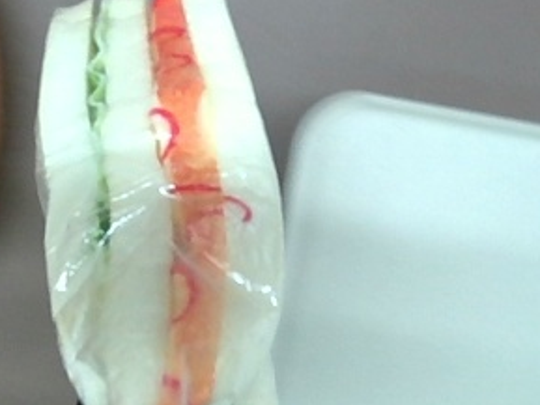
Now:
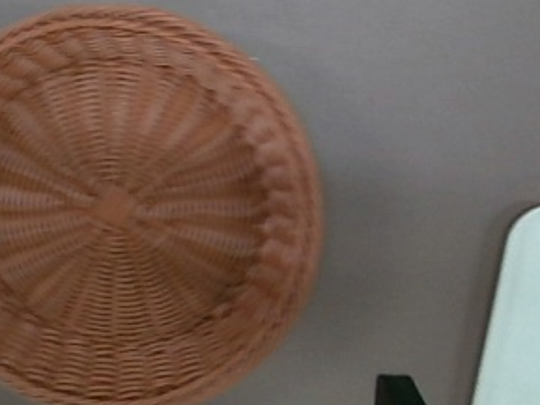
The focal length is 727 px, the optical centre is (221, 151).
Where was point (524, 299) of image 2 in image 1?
[323, 236]
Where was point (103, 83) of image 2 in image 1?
out of view
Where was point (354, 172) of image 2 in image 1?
hidden
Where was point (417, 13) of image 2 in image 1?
out of view
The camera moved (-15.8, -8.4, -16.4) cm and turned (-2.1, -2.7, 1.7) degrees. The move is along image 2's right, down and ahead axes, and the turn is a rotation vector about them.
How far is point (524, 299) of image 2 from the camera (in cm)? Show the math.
Same point in image 1: (323, 236)
Lens distortion: small
Corrected for the turn = (323, 236) rotated by (2.1, 2.7, -1.7) degrees = (360, 206)
Parallax in x = 360 - 524 = -164 px
Pixels from centre = 360 - 221 = 139 px
Depth = (focal length * move right - pixels from centre * move ahead) / parallax = (727 * (-15.8) - 139 * (-16.4)) / (-164) = (-11486.6 - (-2279.6)) / (-164) = -9207 / (-164) = 56.1 cm
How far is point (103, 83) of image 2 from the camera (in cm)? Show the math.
Same point in image 1: out of view, so can't triangulate
Depth by eye ≈ 52.9 cm
